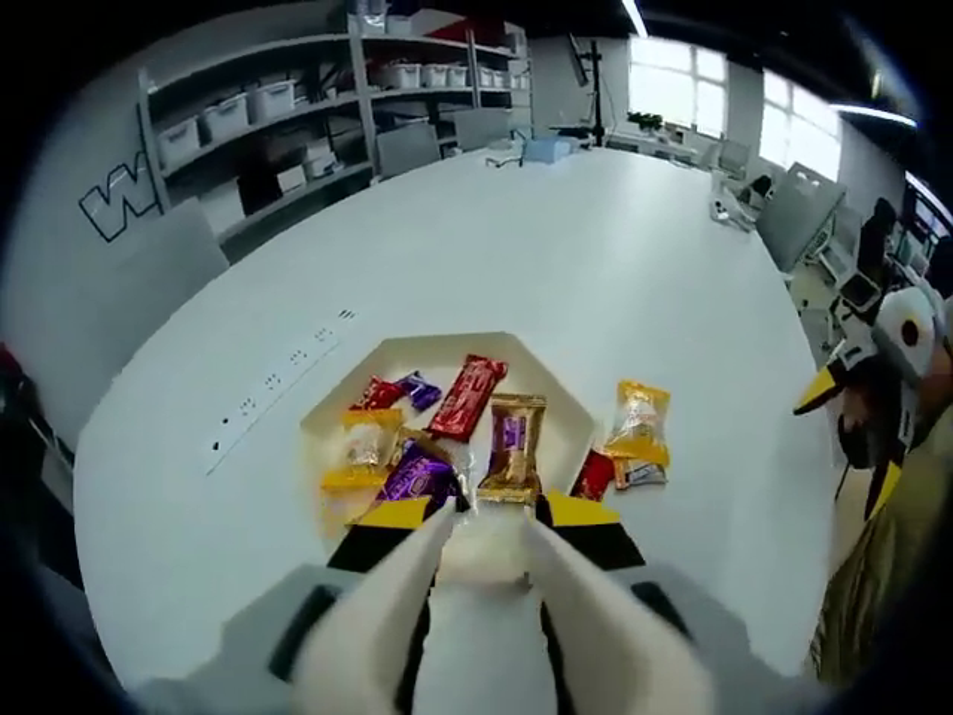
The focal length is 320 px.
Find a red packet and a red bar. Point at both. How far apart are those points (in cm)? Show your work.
Red packet: pixel (596, 472), depth ≈ 19.1 cm
Red bar: pixel (468, 395), depth ≈ 23.6 cm
Difference in the image plane ≈ 10.0 cm
Depth difference = 23.6 - 19.1 = 4.5 cm
Total distance = √(difference in the image plane² + depth difference²) = √(10.0² + 4.5²) = 11.0 cm
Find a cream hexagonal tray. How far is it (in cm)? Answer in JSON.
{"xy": [335, 404], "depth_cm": 23.3}
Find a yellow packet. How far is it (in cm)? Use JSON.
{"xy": [639, 425], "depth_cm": 20.5}
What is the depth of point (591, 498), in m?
0.178
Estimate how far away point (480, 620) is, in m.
0.140
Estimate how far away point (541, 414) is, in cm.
22.8
